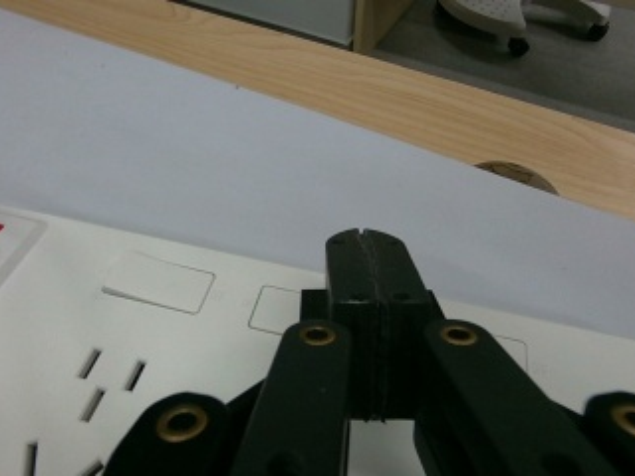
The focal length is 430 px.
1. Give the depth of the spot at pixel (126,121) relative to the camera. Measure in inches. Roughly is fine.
8
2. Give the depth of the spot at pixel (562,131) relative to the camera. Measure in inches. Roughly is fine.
10
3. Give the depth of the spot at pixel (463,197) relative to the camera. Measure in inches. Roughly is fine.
7
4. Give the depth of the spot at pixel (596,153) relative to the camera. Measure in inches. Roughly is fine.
9
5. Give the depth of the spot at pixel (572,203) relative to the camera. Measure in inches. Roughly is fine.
7
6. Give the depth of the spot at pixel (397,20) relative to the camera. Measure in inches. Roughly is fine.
62
